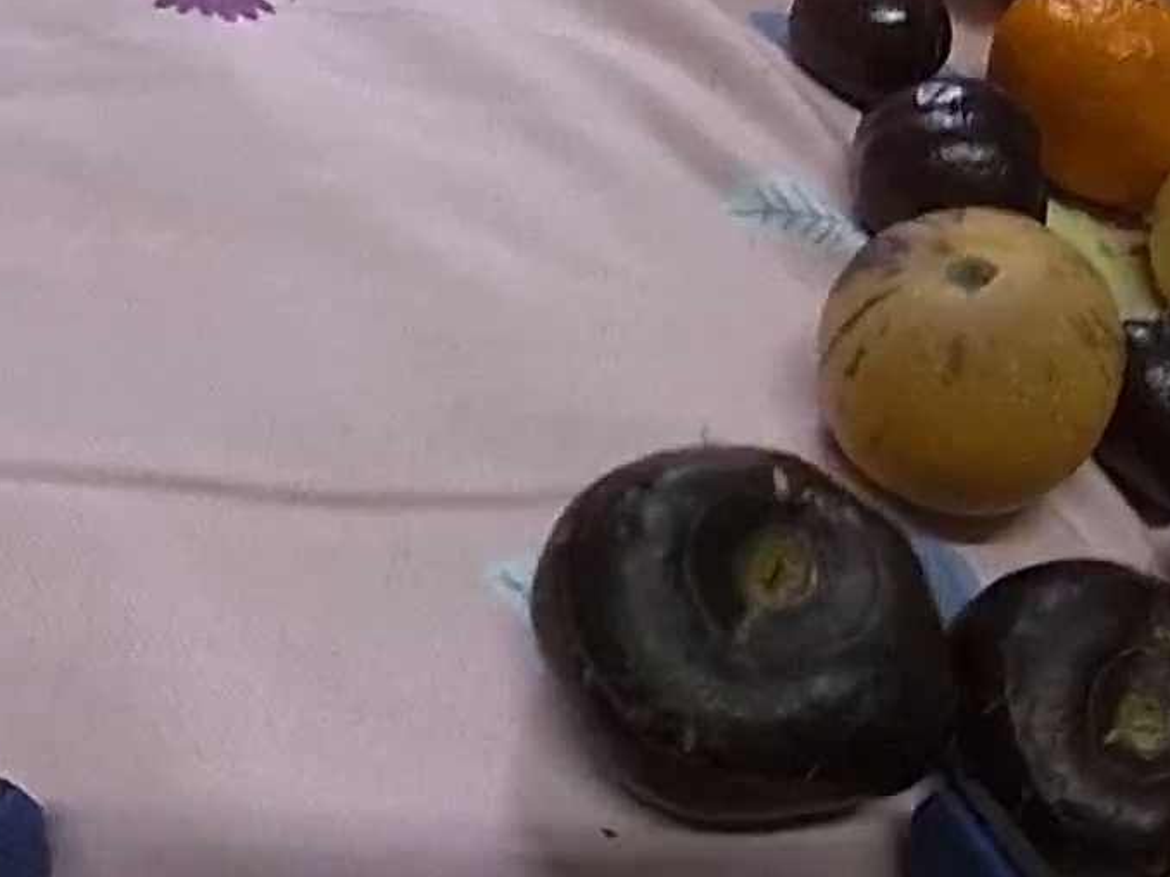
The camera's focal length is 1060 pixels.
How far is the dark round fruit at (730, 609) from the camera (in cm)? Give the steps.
Real span: about 4.3 cm
Endpoints: (671, 453), (811, 819)
Span in the image = sqrt((811 - 671)^2 + (819 - 453)^2) = 392 px
Distance from the camera = focal length * real span / span in the image = 1060 * 4.3 / 392 = 11.6 cm
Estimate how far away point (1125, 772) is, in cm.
10.1
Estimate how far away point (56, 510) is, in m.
0.13
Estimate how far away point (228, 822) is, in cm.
11.3
